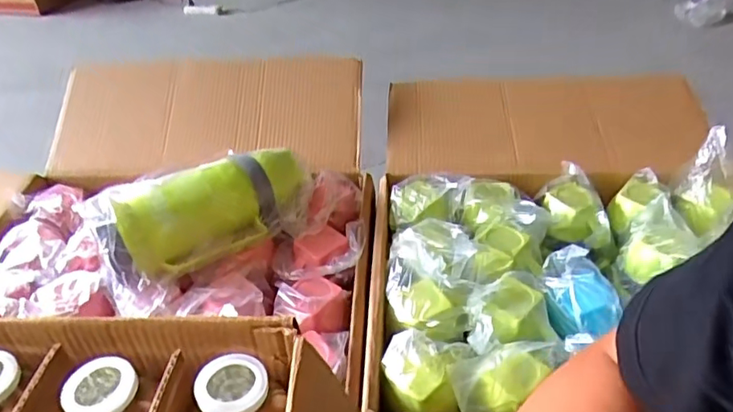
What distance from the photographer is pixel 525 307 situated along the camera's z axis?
0.723 metres

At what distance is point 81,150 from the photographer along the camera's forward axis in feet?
3.519

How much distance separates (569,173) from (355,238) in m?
0.389

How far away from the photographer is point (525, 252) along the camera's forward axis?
0.816 meters

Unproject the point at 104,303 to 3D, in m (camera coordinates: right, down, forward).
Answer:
(-0.351, 0.131, 0.763)

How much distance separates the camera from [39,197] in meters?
0.966

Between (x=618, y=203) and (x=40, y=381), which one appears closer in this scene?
(x=40, y=381)

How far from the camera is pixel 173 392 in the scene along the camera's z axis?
0.470 metres

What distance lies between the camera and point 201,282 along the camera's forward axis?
0.818 m

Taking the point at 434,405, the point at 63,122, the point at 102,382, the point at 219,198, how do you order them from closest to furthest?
the point at 102,382 < the point at 434,405 < the point at 219,198 < the point at 63,122

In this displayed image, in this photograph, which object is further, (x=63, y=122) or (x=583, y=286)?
(x=63, y=122)

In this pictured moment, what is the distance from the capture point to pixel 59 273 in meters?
0.833

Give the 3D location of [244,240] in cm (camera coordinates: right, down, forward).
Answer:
(-17.8, 5.0, 83.2)

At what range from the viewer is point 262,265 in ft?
2.669

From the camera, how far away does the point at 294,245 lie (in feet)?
2.785

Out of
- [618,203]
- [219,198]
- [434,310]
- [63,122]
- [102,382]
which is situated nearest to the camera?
[102,382]

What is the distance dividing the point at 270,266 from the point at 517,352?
36.0 cm

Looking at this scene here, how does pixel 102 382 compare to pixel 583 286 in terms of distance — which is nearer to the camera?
pixel 102 382

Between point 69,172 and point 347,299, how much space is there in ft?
2.156

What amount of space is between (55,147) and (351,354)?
739mm

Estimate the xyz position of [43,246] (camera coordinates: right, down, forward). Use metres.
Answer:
(-0.493, 0.062, 0.868)

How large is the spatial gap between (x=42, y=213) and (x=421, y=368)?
2.263ft

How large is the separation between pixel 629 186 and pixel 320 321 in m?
0.539
